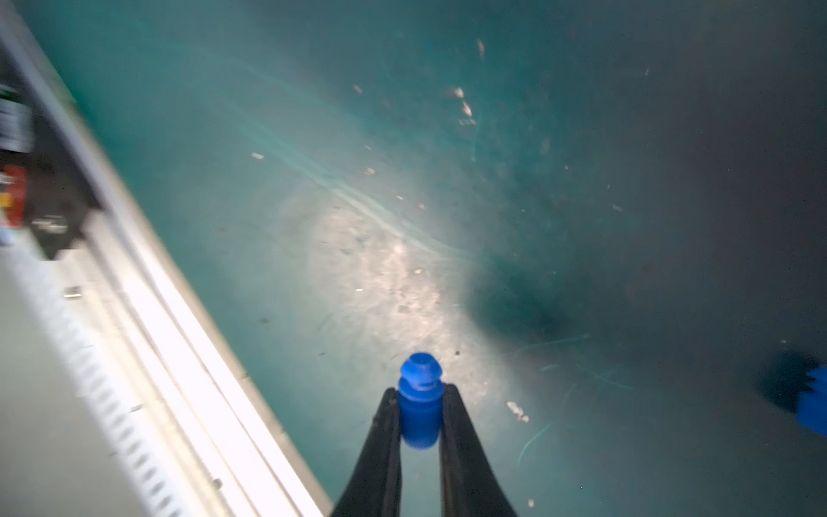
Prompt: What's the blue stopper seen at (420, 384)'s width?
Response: 0.013 m

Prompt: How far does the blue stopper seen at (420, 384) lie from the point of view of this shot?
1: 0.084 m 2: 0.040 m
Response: 1

